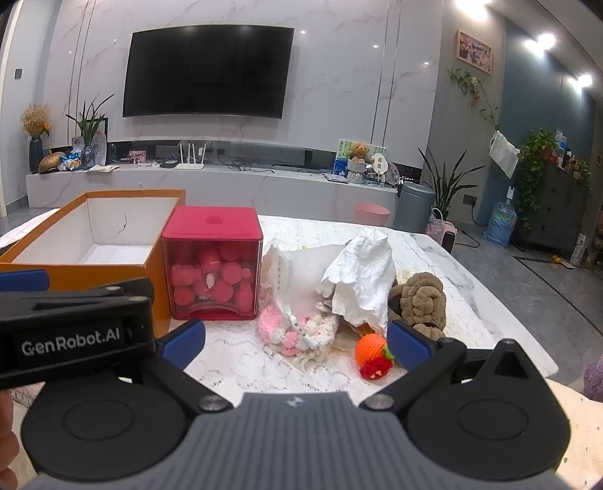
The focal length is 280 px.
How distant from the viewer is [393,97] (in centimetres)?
181.8

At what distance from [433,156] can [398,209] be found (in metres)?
0.686

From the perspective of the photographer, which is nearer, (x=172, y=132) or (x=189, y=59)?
(x=189, y=59)

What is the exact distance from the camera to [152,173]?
1.691 metres

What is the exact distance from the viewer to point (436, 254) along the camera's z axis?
67.1cm

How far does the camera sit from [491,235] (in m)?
2.294

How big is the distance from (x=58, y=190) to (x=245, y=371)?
2.385m

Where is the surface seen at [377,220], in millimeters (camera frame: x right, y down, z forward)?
(467, -204, 1591)

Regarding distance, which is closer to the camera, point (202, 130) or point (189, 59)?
point (189, 59)

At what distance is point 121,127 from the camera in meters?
1.729

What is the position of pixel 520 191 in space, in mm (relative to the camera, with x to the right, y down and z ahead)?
(2264, -646, 2146)

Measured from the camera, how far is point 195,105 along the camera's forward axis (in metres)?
1.657

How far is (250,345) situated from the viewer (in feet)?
1.059

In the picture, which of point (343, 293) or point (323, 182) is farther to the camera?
point (323, 182)

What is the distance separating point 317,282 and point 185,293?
169mm

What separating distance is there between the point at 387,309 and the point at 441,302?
7.4 centimetres

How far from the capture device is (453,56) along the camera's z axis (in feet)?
5.472

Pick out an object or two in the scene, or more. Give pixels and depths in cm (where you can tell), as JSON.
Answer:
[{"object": "crumpled white cloth", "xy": [361, 279], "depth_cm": 33.0}, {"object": "orange crochet ball", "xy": [371, 348], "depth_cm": 29.4}, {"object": "red lidded bin", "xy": [213, 264], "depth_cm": 32.8}, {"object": "clear plastic bag", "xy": [301, 270]}, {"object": "empty orange box", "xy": [90, 241], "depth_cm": 45.6}, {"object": "brown plush", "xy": [418, 301], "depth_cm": 32.4}]
